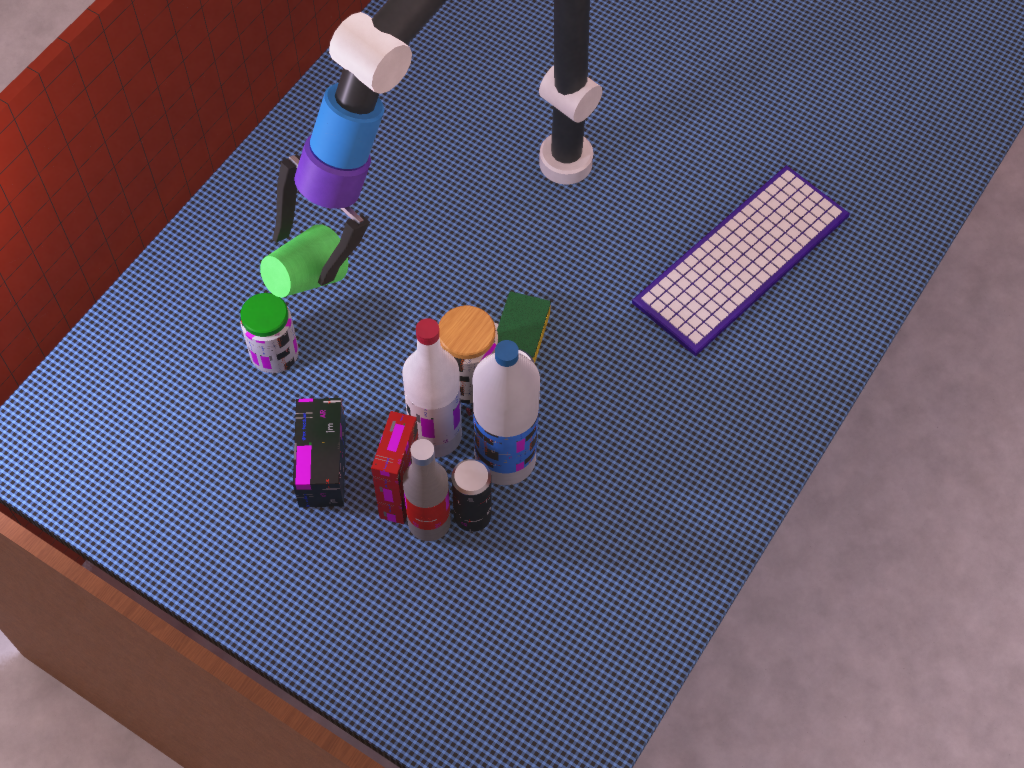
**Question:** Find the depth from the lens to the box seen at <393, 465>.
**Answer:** 1.99 meters

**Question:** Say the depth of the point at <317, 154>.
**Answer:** 1.82 meters

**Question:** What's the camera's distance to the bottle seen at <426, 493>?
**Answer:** 1.99 meters

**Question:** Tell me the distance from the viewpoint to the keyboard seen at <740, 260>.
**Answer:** 2.33 meters

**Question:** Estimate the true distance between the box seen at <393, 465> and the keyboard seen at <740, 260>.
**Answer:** 0.67 meters

